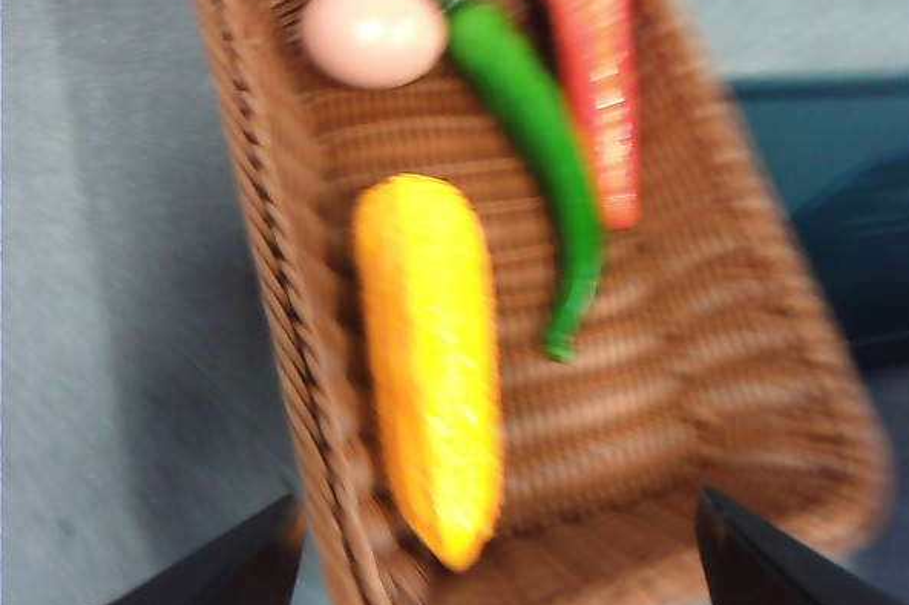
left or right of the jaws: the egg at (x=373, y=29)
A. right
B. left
B.
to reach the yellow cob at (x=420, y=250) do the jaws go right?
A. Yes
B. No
B.
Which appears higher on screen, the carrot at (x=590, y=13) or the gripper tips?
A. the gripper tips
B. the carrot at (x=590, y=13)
B.
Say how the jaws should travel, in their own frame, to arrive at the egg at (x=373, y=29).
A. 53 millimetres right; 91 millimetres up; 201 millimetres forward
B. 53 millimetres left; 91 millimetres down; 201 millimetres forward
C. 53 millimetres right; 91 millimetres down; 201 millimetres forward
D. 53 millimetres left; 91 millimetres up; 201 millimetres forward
D.
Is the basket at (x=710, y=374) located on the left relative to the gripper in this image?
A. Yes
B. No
B.
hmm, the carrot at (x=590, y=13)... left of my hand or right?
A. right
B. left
A.
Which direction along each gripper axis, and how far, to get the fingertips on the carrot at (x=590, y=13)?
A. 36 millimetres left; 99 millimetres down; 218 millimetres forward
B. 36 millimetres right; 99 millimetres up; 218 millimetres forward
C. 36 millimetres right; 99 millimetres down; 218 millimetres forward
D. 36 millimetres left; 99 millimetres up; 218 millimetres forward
B.
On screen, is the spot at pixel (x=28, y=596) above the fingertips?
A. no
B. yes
A.
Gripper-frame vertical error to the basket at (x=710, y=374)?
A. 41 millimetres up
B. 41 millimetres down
B.
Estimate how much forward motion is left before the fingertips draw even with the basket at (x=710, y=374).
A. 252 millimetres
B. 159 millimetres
B.
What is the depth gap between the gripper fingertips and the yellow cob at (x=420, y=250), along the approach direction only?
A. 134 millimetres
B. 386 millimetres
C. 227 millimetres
A.
